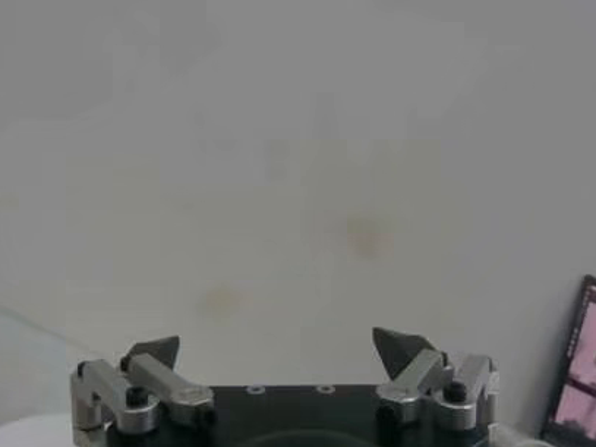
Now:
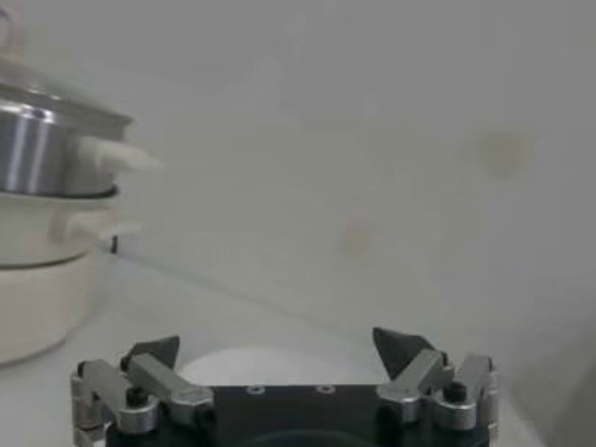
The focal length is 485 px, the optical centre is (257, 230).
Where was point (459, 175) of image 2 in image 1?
[325, 251]
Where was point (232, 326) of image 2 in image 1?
[66, 383]
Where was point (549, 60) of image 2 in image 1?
[414, 159]
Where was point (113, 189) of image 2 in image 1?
out of view
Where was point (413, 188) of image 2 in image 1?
[281, 258]
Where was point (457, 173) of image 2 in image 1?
[323, 250]
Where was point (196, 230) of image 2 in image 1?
[50, 271]
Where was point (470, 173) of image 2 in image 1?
[336, 251]
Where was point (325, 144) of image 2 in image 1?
[200, 201]
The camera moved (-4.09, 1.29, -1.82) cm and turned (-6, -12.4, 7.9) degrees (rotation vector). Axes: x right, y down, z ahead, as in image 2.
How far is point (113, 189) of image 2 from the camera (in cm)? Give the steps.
In image 1: out of view, so can't triangulate
Estimated depth ~ 45.0 cm
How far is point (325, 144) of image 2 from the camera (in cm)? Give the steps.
In image 1: (200, 201)
Lens distortion: small
Corrected for the turn = (200, 201) rotated by (6, 12.4, -7.9) degrees = (298, 151)
Parallax in x = 298 - 325 = -27 px
Pixels from centre = 298 - 257 = 41 px
Depth = (focal length * move right - pixels from centre * move ahead) / parallax = (485 * (-4.09) - 41 * (-1.82)) / (-27) = (-1983.65 - (-74.62)) / (-27) = -1909.03 / (-27) = 70.7 cm
